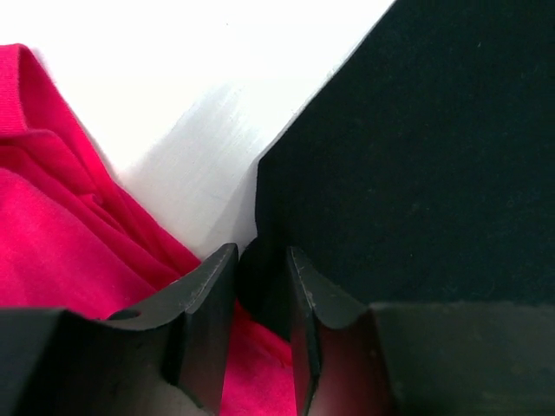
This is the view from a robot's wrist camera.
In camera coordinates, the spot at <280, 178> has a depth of 14.0 centimeters.
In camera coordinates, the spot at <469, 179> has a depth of 15.2 centimeters.
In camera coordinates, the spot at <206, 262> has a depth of 11.9 centimeters.
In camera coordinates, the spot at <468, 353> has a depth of 3.1 centimeters.
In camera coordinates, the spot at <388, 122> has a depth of 14.0 centimeters.
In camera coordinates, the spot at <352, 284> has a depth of 15.5 centimeters.
